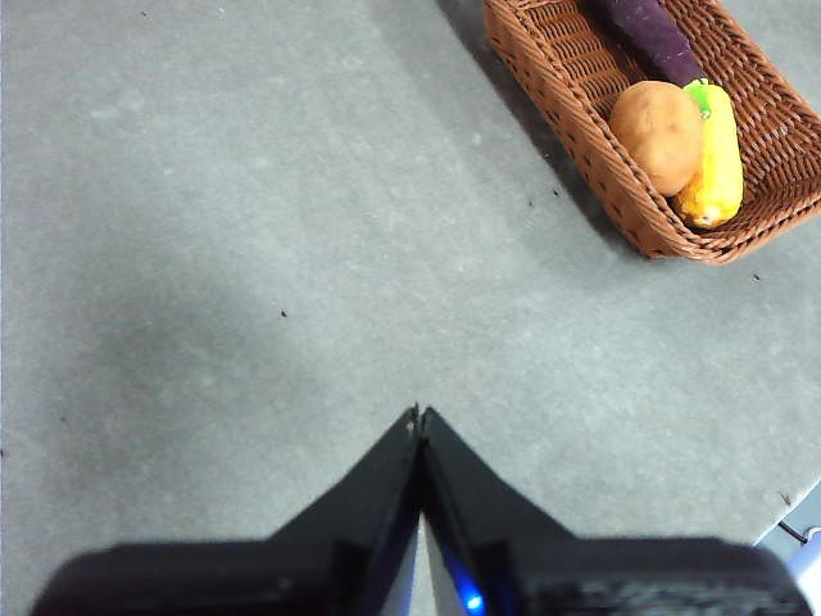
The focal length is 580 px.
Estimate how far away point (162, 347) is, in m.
0.310
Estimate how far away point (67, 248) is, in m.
0.320
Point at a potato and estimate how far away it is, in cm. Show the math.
Position in the image: (654, 118)
Endpoints: (631, 87), (695, 171)
Size in the image = sqrt((695 - 631)**2 + (171 - 87)**2) = 106 px
True size ~ 6.7 cm
Distance = focal length * true size / size in the image = 580 * 6.7 / 106 = 36.7 cm
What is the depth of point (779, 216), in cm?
35.9
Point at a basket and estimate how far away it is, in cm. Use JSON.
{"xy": [562, 39], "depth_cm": 44.9}
